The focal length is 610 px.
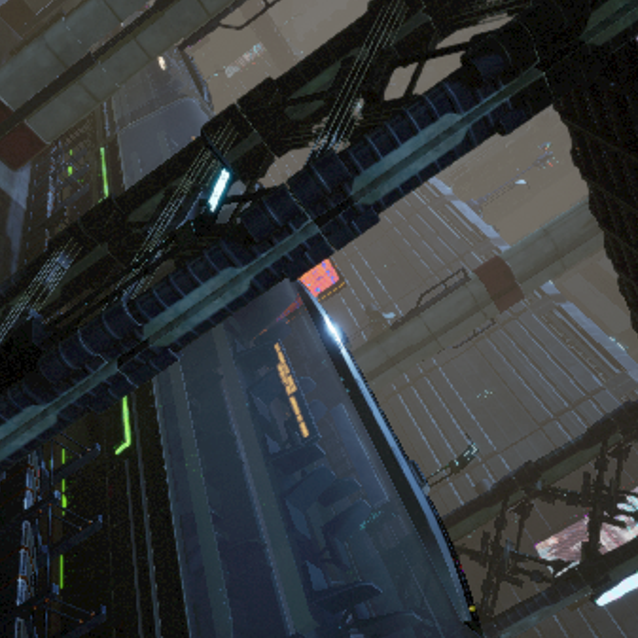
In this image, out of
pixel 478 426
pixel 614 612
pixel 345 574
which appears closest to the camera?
pixel 345 574

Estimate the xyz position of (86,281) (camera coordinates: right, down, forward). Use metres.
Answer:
(-3.78, -0.62, 9.39)

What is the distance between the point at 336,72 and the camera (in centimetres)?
851

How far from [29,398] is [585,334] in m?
32.7

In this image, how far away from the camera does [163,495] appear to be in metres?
9.06

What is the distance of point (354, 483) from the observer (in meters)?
9.99

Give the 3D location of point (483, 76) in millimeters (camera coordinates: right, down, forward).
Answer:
(1726, -2600, 6371)

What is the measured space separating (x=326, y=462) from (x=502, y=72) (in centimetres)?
1984

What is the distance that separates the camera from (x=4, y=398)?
7211 millimetres

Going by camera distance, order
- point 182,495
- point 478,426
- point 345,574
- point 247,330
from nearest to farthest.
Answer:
point 345,574 → point 182,495 → point 247,330 → point 478,426

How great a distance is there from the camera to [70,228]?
879 centimetres

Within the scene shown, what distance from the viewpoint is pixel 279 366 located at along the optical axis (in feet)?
31.5

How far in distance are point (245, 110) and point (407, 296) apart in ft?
111

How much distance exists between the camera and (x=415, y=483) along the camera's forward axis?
869cm

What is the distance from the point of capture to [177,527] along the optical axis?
8.68 meters

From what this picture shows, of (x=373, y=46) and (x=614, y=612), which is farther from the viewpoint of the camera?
(x=614, y=612)

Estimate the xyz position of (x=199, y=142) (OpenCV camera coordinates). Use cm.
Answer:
(-179, -263, 857)

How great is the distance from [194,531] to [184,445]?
122 cm

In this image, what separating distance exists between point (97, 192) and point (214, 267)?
36.1 ft

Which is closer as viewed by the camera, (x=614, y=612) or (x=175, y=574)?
(x=175, y=574)

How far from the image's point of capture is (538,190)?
74.9 metres

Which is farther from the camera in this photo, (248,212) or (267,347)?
(267,347)

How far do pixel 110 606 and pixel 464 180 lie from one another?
65786 millimetres
